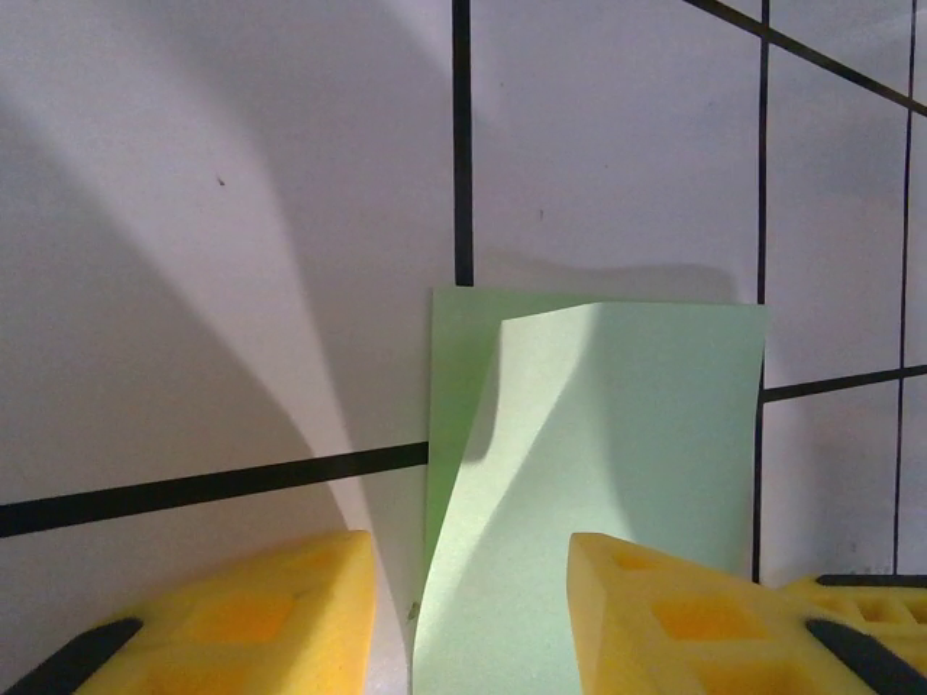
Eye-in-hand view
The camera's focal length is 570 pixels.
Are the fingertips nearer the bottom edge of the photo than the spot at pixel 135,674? No.
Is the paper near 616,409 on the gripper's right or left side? Right.
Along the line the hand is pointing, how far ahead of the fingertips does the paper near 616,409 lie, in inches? About 1.6 inches.
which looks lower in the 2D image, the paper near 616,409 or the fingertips The fingertips.
